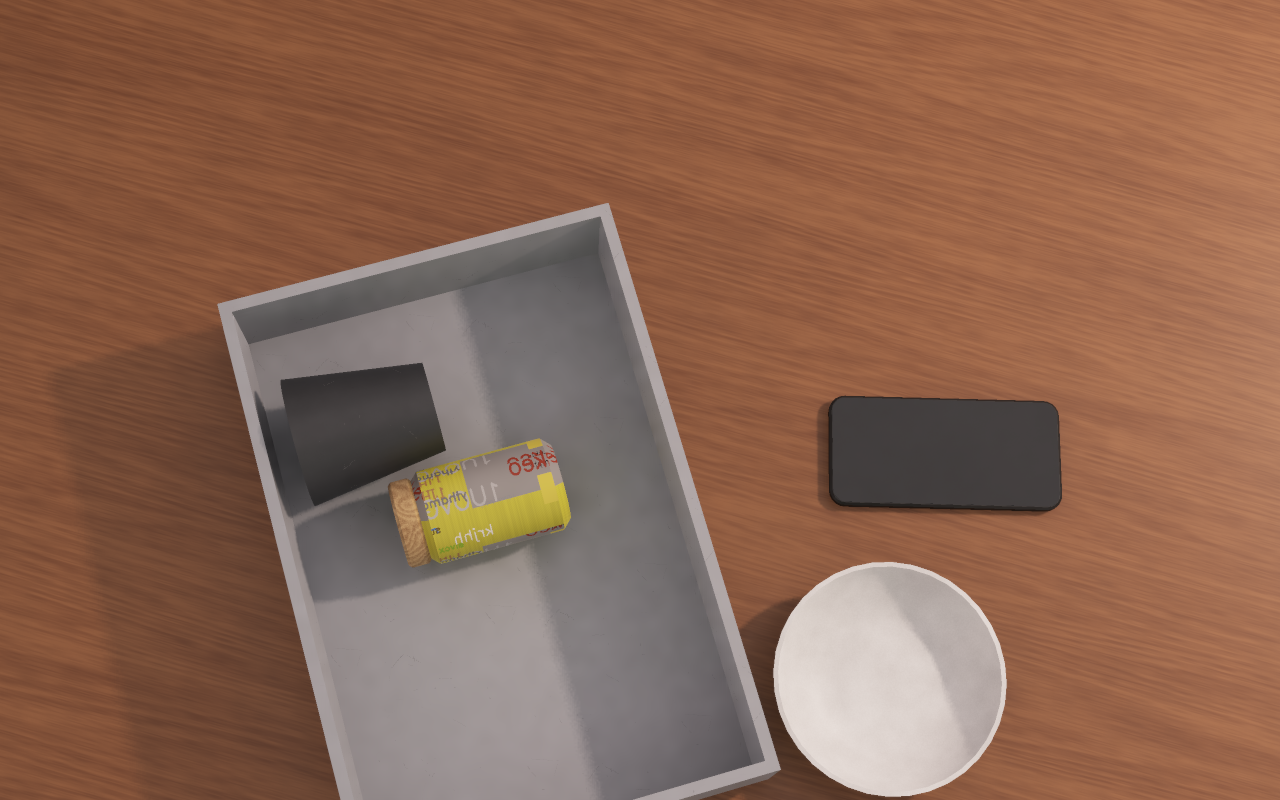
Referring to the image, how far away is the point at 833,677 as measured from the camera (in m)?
1.30

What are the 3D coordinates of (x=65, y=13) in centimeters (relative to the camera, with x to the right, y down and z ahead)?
(-40.4, -27.2, 140.0)

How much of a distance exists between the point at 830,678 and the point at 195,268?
0.51 m

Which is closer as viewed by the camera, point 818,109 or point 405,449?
point 405,449

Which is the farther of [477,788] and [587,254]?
[587,254]

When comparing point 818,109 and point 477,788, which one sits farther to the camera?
point 818,109

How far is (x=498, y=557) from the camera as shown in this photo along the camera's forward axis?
4.295 feet

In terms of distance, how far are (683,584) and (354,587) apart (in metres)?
0.21

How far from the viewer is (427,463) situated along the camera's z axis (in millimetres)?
1324

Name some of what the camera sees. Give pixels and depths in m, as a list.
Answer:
- phone (944, 453): 1.335 m
- bowl (889, 679): 1.298 m

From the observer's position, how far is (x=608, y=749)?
1.28 m

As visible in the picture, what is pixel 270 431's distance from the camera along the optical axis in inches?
52.17

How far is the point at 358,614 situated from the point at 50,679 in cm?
20.0

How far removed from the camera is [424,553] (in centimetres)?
126.3

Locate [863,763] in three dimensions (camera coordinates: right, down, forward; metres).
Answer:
(0.143, 0.233, 1.275)

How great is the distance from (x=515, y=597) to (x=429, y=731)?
0.10 m

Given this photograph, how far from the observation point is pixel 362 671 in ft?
4.22

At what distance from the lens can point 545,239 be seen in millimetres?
1310
